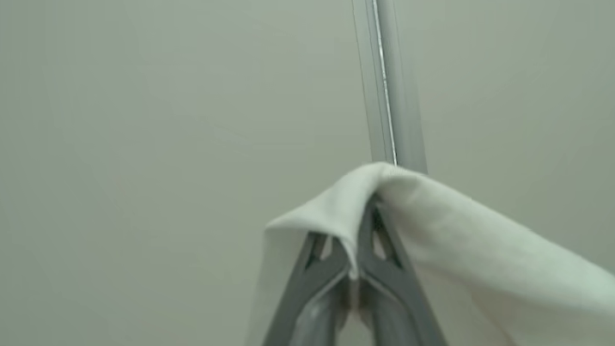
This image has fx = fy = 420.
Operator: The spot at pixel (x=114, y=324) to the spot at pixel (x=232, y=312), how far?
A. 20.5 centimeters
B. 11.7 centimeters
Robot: B. 11.7 centimeters
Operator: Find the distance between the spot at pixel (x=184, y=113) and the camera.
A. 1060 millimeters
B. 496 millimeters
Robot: B. 496 millimeters
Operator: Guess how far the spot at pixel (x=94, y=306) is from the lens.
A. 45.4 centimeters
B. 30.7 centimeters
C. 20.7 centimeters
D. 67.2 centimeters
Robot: A. 45.4 centimeters
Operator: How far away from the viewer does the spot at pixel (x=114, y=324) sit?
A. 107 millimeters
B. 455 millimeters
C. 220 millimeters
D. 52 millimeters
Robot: B. 455 millimeters
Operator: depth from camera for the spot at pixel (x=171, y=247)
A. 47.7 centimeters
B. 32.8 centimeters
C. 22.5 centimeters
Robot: A. 47.7 centimeters
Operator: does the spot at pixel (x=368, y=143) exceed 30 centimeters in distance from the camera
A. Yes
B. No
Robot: A. Yes
